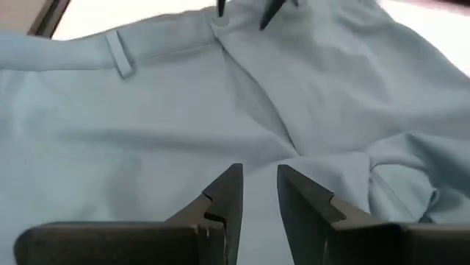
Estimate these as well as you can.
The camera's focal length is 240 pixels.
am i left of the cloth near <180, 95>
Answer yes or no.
no

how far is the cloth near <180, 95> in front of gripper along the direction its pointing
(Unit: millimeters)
The cloth near <180, 95> is 145 mm ahead.

